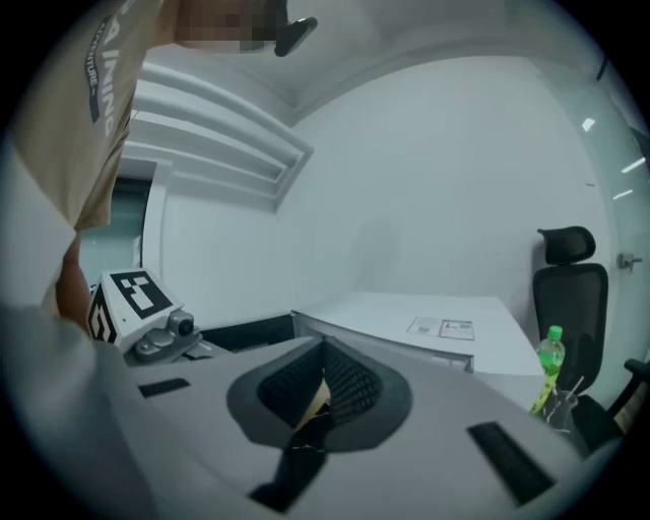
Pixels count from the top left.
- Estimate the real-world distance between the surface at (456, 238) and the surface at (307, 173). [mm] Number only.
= 1115
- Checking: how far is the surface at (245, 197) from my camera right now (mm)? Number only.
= 1163
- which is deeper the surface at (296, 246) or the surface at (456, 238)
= surface at (296, 246)
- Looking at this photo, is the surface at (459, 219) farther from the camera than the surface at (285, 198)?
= nope
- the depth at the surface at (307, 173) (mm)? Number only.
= 1135
